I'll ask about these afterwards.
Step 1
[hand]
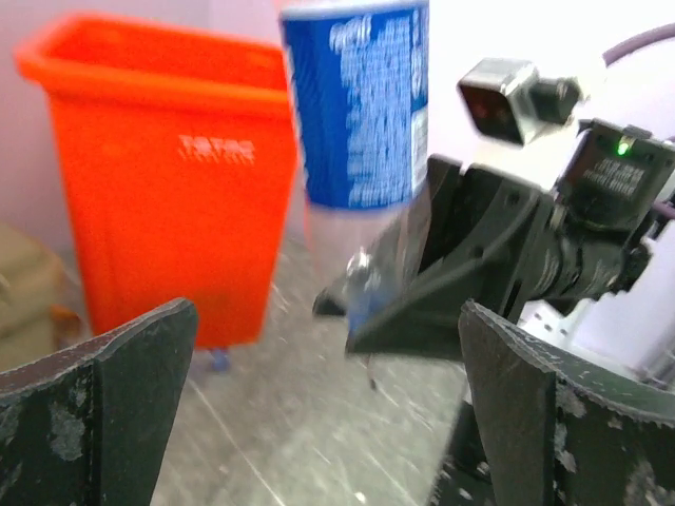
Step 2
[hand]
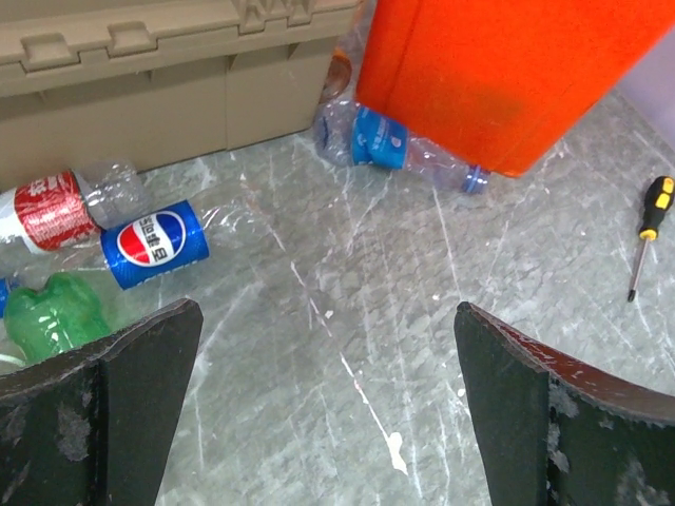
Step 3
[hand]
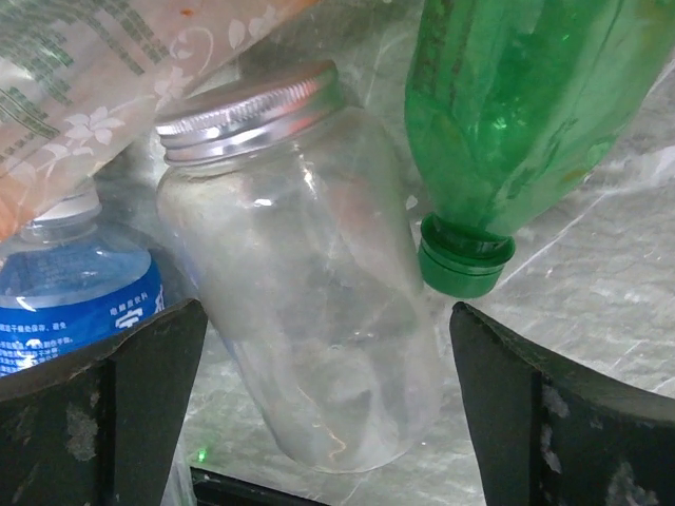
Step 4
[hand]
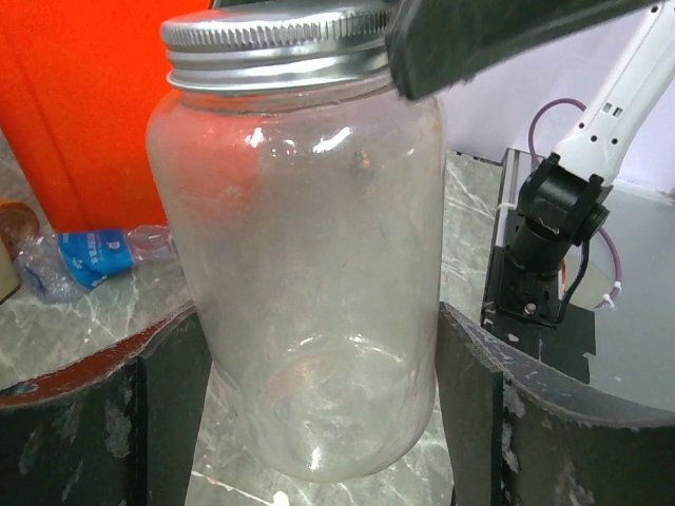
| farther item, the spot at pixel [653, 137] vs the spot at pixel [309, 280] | The spot at pixel [653, 137]. |
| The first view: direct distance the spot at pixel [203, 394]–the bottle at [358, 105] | 21 inches. |
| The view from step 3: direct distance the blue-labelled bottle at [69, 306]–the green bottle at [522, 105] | 6 inches. |
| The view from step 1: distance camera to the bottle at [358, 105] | 6 inches. |
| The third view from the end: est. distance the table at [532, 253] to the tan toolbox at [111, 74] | 17 inches. |
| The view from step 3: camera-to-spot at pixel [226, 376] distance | 9 inches. |
